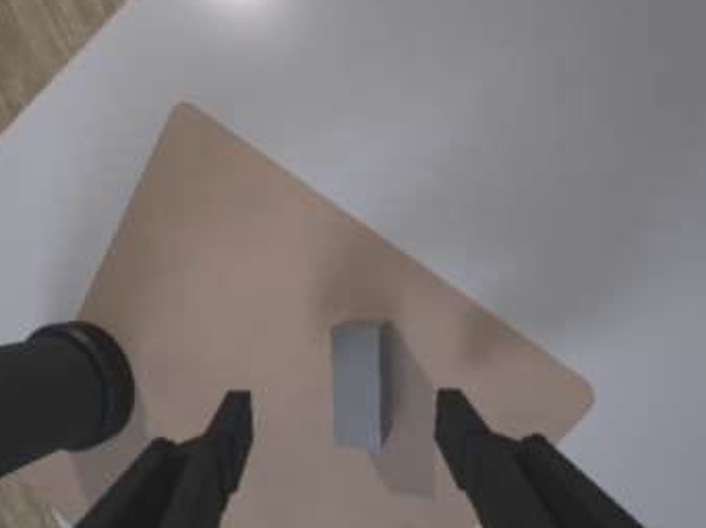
how far till the fingertips are even with the block
29 mm
Starting from the current fingertip position, how should the arm move in the gripper frame to reach the surface at (576, 154)?
107 mm right; 108 mm up; 41 mm forward
What depth would a depth sensor at the camera report for the surface at (371, 232)?
227 mm
